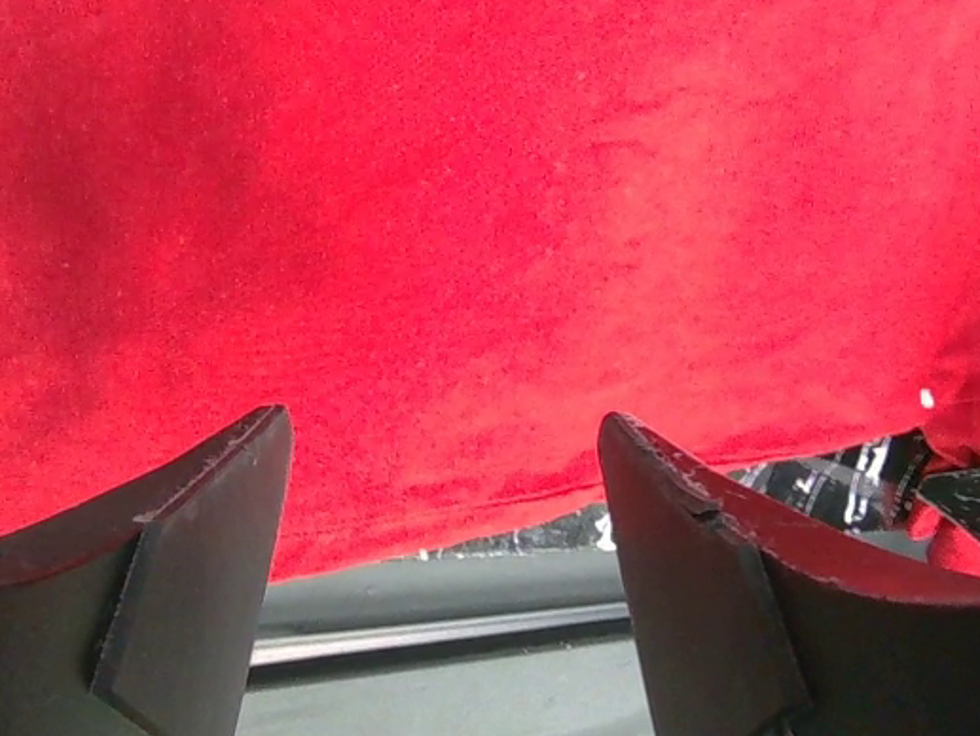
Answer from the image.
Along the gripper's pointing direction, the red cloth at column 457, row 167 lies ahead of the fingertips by 0.08 m.
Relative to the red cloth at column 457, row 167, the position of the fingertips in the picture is lower.
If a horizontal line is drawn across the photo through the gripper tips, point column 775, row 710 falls below it.
